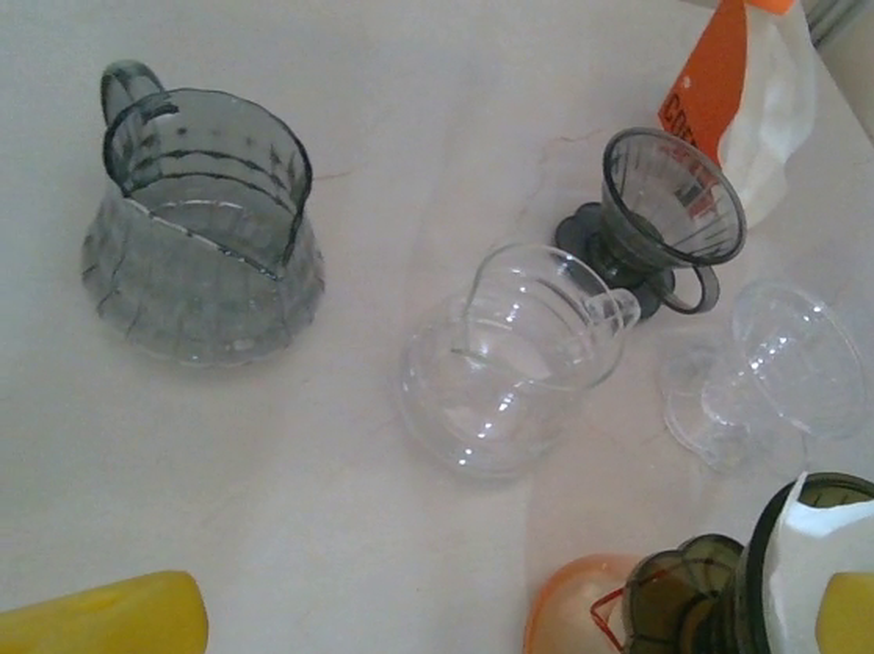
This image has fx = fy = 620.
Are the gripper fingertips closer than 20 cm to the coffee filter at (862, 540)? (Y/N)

Y

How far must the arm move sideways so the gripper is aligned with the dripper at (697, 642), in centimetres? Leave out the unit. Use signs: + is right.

+7.5

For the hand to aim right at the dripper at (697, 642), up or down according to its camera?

down

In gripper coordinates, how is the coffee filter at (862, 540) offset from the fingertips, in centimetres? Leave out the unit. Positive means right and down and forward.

(+10.1, +4.7, +6.9)

